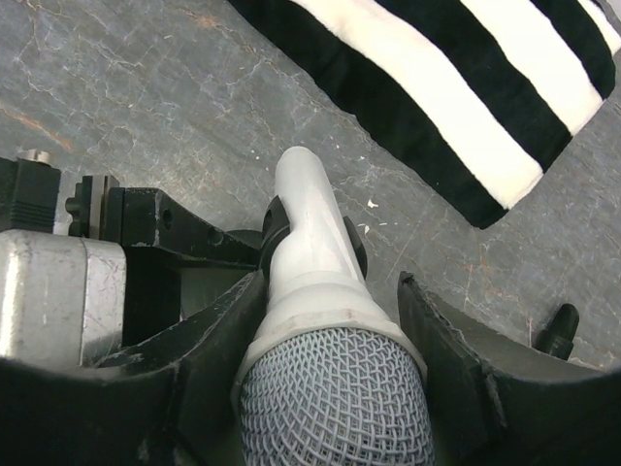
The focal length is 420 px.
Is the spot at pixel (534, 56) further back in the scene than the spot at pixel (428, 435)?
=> Yes
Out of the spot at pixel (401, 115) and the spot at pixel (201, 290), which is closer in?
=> The spot at pixel (201, 290)
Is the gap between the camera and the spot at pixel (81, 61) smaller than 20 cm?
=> No
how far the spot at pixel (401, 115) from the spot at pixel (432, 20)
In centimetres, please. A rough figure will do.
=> 9 cm
